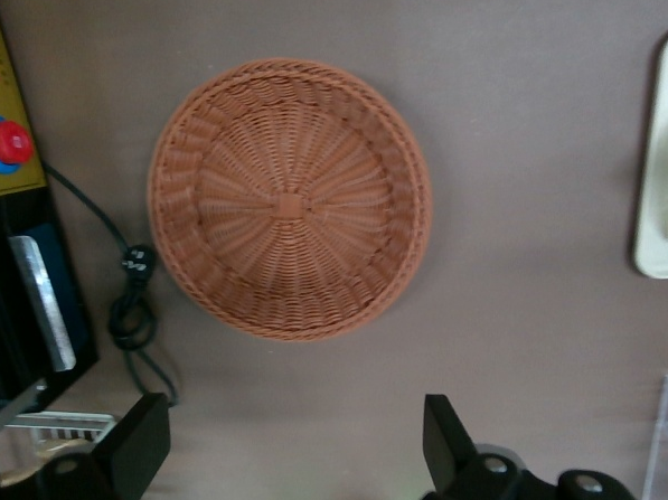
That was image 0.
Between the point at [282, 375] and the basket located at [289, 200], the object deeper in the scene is the point at [282, 375].
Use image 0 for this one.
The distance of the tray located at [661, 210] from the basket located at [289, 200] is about 40.7 cm.
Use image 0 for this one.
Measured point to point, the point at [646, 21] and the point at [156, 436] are 54.2 cm apart.
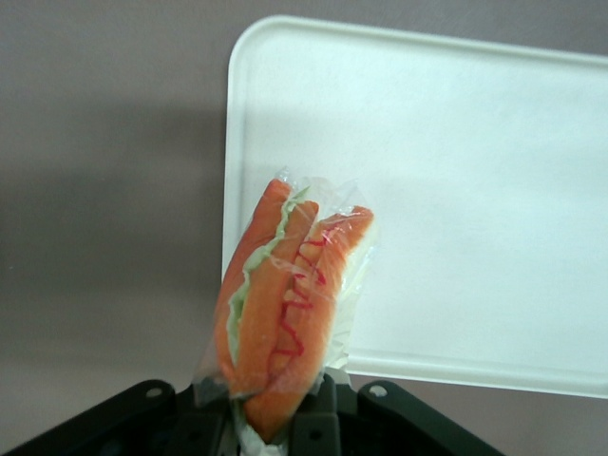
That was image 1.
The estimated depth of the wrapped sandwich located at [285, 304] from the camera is 11.5 cm.
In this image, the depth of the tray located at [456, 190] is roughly 27.0 cm.
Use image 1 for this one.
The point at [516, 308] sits 30.6 cm from the camera.
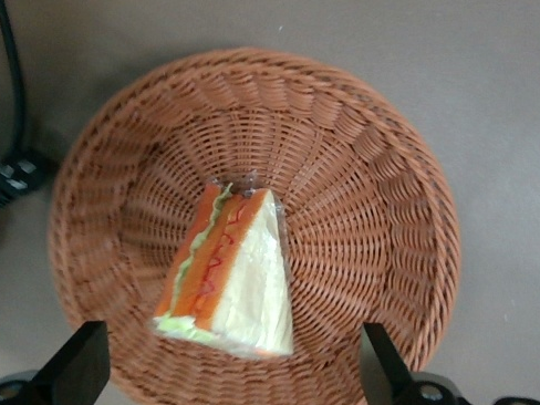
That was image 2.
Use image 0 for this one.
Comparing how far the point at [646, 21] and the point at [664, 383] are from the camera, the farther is the point at [664, 383].
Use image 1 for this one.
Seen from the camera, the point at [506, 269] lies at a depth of 29.3 cm.
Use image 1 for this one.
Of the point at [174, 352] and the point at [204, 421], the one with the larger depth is the point at [174, 352].
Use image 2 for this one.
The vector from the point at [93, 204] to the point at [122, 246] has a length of 4.8 cm.
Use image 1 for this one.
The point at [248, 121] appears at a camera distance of 25.3 cm.
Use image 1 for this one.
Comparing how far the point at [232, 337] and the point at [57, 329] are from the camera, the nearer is the point at [232, 337].
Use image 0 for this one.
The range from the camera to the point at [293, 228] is 49.4 cm.
